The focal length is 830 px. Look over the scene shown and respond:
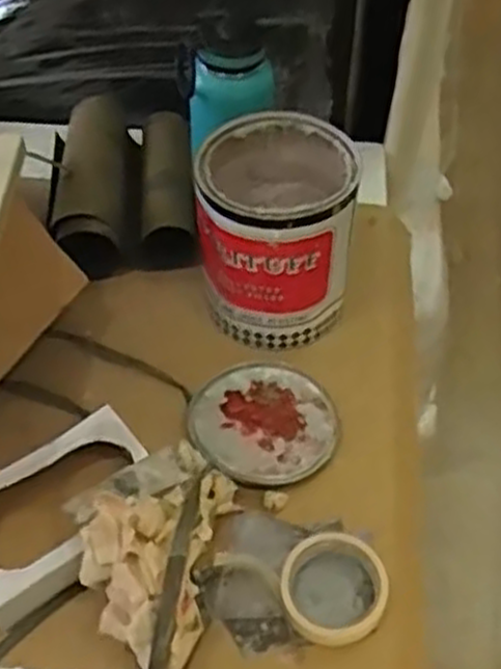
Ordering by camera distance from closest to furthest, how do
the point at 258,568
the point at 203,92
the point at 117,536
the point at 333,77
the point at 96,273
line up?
the point at 117,536 → the point at 258,568 → the point at 203,92 → the point at 96,273 → the point at 333,77

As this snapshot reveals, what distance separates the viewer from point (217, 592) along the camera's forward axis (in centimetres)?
75.0

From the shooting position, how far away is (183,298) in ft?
3.402

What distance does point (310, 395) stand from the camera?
2.868 feet

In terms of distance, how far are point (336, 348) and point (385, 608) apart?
0.946 ft

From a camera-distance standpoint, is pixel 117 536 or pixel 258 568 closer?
pixel 117 536

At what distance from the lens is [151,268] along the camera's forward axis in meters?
1.012

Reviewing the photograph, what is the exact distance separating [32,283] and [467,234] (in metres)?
1.496

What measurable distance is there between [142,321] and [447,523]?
839 mm

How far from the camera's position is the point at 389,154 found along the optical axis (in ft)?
3.901

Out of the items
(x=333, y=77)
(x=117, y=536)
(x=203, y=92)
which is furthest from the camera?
(x=333, y=77)

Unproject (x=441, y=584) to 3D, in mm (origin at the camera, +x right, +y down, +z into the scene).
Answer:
(363, 474, 1564)

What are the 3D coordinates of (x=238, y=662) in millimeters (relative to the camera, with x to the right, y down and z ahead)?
(-11, 285, 726)

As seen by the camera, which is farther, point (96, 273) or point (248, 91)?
point (96, 273)

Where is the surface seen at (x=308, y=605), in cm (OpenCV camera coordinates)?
(5.3, 24.4, 75.0)

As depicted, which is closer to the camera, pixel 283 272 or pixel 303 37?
pixel 283 272

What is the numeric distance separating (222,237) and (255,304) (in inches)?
3.25

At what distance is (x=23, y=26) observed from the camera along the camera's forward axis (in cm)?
105.4

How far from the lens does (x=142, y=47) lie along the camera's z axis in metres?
1.069

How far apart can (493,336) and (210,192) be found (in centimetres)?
121.7

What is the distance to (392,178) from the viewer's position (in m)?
1.239

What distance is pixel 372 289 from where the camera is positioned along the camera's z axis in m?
0.937

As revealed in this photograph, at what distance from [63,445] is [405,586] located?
13.75 inches
